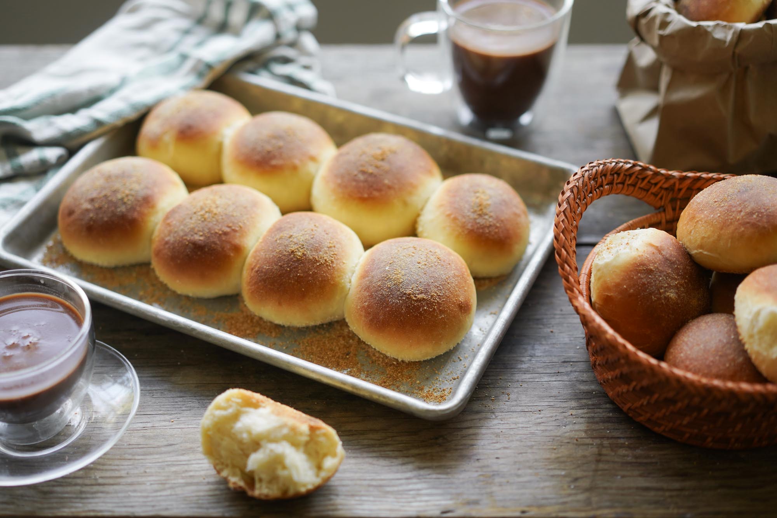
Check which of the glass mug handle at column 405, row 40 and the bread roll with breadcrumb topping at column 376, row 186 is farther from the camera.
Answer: The glass mug handle.
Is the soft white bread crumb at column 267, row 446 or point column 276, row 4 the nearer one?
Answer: The soft white bread crumb at column 267, row 446.
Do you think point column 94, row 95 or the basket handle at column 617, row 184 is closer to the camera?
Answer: The basket handle at column 617, row 184.
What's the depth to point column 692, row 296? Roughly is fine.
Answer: 51 cm.
